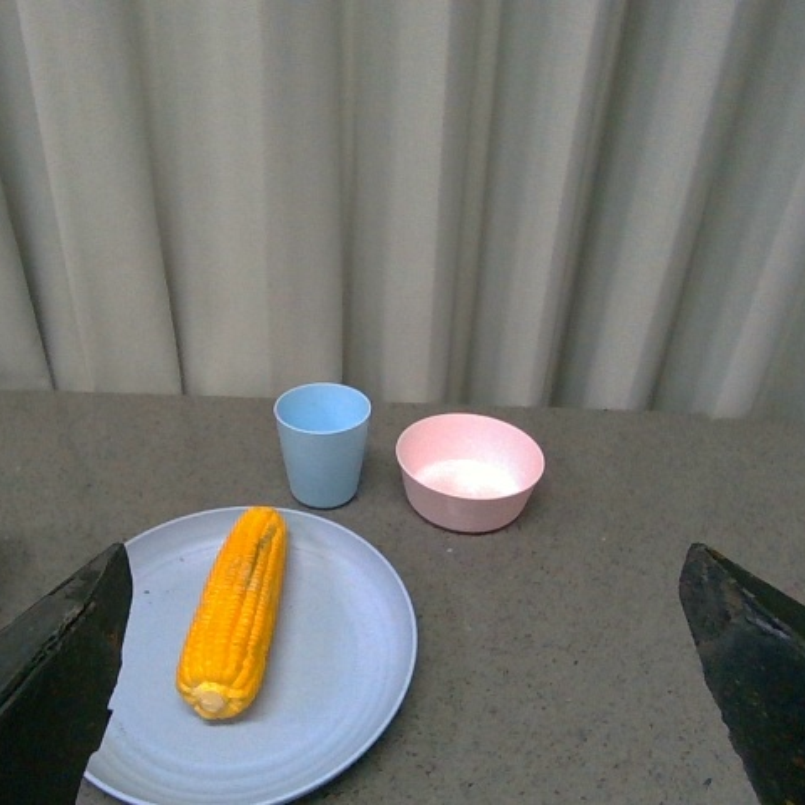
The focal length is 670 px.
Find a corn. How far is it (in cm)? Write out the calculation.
Pixel: (230, 633)
Edge pixels: (199, 603), (273, 622)
Apparent span = √((273 - 199)² + (622 - 603)²) = 76 px
True span ≈ 4.6 cm
Distance = focal length × true span / apparent span = 670 × 4.6 / 76 = 40.6 cm
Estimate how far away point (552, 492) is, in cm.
58.1
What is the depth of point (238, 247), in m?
0.635
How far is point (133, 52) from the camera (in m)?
0.557
